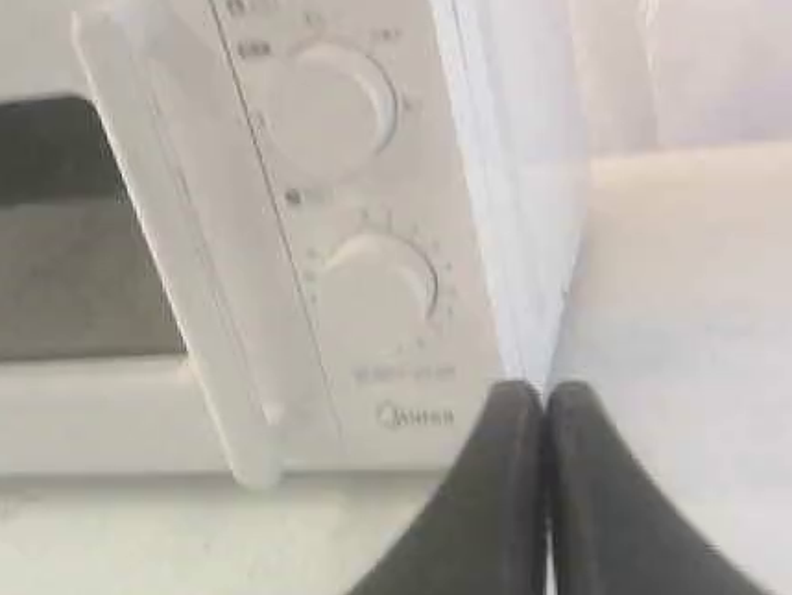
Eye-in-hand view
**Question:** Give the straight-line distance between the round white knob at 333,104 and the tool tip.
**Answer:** 235 mm away.

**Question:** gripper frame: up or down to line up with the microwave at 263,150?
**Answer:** Go down.

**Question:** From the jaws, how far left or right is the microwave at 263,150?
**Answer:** Probably 99 mm left.

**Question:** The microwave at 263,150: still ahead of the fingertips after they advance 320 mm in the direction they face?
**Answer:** No.

